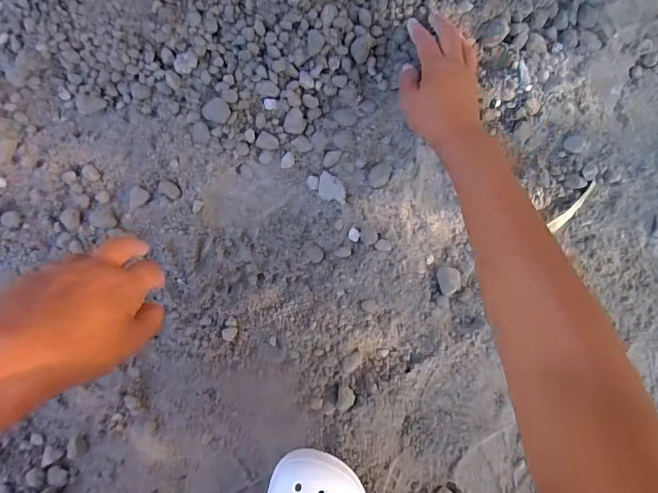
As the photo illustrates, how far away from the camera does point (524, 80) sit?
0.475 metres

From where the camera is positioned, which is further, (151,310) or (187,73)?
(187,73)

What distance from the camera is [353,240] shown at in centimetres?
46.6

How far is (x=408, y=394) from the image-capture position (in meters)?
0.471

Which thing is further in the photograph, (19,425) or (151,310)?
(19,425)

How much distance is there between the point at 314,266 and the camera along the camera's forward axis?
46.6 centimetres

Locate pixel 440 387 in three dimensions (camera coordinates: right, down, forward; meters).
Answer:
(0.132, 0.167, 0.483)

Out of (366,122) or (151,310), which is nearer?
(151,310)

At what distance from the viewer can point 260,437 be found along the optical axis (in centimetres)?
45.2

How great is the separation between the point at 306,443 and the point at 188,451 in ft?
0.405

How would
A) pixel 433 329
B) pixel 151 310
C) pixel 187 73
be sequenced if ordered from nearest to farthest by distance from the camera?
pixel 151 310, pixel 187 73, pixel 433 329

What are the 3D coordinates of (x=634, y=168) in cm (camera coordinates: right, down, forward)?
(38.8, -9.9, 50.5)

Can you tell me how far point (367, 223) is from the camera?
0.468m

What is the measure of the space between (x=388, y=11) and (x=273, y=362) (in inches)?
16.02

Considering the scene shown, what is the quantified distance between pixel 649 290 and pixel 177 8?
0.644 meters

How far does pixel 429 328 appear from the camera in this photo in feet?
1.565

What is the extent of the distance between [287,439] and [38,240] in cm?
33.1

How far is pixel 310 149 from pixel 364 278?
6.09 inches

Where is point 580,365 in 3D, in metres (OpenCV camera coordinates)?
(0.159, 0.076, 0.254)

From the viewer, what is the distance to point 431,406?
480 millimetres

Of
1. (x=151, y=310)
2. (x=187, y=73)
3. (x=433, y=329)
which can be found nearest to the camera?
(x=151, y=310)

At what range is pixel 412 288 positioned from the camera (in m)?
0.471

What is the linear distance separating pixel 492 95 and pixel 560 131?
100 mm
